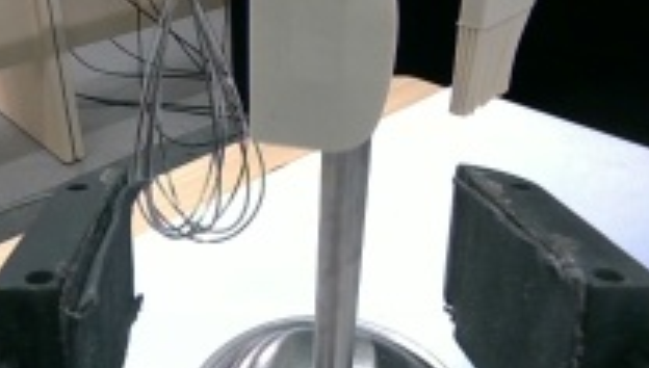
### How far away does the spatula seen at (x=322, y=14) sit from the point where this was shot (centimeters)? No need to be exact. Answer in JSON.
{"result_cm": 18}

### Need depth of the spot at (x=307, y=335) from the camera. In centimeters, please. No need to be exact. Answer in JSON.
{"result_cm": 39}

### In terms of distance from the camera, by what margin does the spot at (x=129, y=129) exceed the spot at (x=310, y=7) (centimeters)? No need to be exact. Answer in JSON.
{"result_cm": 185}

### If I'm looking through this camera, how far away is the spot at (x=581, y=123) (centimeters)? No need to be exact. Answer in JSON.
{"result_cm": 133}

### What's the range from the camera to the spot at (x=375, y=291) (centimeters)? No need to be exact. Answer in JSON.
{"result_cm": 44}

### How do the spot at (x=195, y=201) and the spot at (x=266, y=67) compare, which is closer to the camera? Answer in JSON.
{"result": "spot at (x=266, y=67)"}

